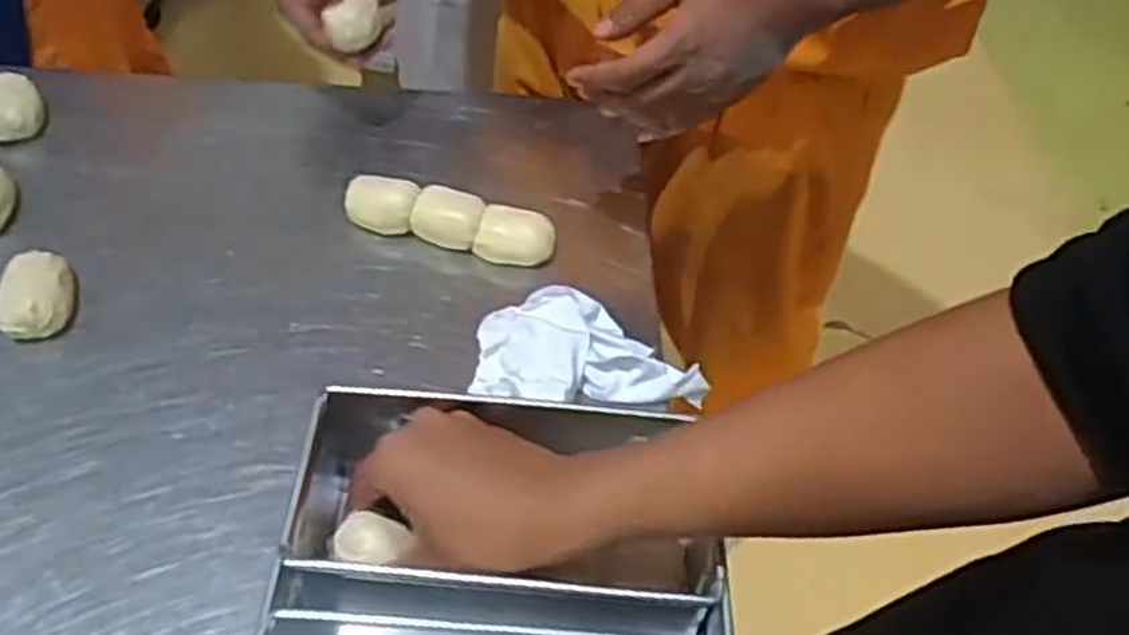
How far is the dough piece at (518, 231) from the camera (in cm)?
67.9
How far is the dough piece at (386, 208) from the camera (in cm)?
69.0
